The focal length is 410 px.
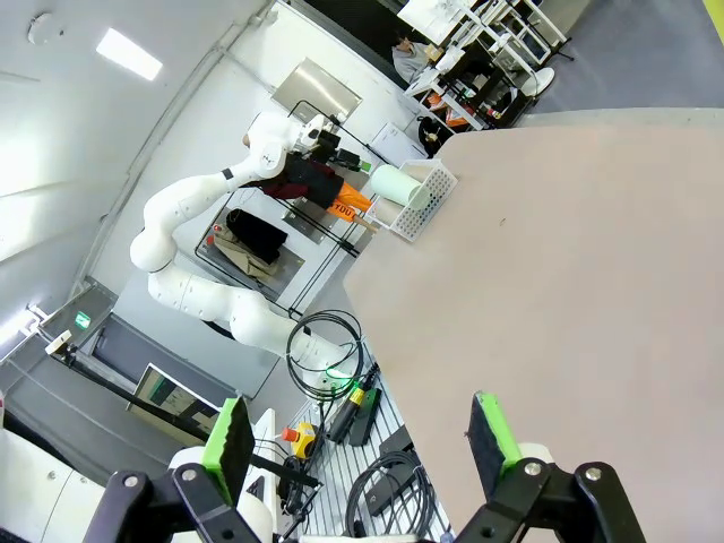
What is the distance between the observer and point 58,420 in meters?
2.464

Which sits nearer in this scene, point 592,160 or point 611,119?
point 592,160

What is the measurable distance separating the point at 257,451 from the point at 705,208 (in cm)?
131.8

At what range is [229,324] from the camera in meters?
1.055

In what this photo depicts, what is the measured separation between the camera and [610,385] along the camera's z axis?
35.5cm

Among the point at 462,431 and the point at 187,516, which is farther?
the point at 462,431

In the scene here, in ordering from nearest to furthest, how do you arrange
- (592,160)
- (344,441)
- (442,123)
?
1. (592,160)
2. (344,441)
3. (442,123)

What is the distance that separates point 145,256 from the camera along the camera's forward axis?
0.940 meters

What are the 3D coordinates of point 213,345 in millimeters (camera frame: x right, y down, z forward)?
(-1720, 707, 4469)

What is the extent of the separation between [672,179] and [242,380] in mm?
4822

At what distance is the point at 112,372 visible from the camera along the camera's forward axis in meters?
4.309

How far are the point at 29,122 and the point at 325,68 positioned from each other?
297.4 centimetres

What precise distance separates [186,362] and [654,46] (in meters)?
5.380

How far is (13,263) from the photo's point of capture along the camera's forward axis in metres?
2.337

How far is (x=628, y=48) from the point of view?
6.613 ft

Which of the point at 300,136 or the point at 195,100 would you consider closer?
the point at 300,136

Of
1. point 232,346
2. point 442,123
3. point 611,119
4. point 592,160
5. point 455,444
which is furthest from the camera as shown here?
point 232,346

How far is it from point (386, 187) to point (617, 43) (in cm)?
257.6

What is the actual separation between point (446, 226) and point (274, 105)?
3622mm

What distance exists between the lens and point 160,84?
2.953 meters

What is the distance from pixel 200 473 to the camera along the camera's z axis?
0.300ft

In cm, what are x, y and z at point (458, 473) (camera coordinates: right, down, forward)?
(11.9, 23.4, 46.0)

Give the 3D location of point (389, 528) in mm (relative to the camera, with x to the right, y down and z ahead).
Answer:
(51, 459, 673)
